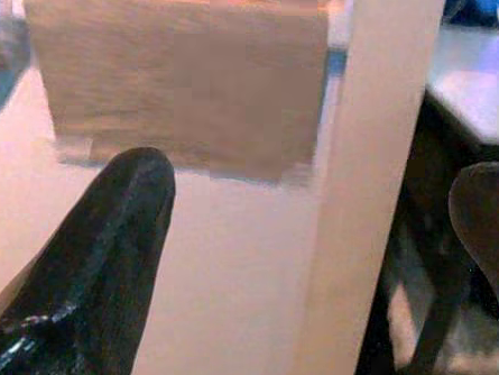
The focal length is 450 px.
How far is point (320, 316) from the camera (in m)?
0.68
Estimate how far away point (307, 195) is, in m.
0.59
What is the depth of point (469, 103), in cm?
52.1
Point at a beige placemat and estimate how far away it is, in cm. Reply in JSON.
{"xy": [205, 75], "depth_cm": 51.4}
